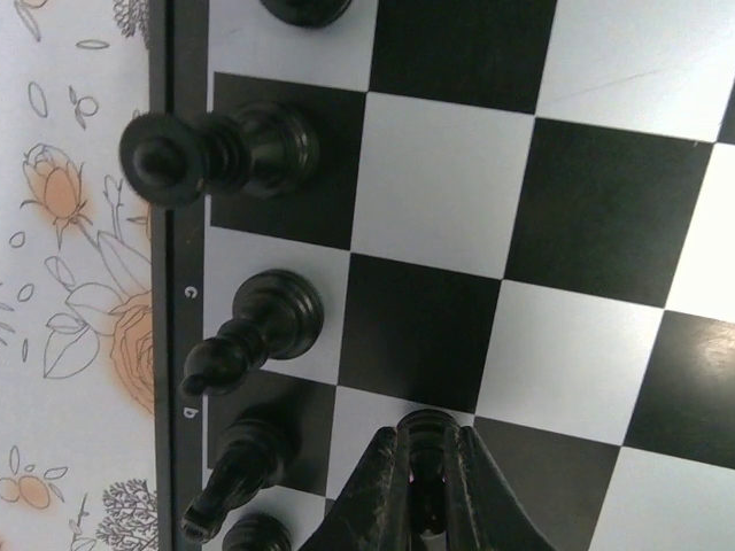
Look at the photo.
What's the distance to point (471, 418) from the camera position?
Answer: 4.2 inches.
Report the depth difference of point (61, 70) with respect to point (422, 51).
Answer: 1.5 inches.
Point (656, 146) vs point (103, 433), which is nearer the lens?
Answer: Point (656, 146).
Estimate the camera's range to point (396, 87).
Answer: 3.7 inches.
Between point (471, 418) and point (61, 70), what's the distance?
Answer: 5.1 inches.
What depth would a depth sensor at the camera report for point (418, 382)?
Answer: 4.3 inches.
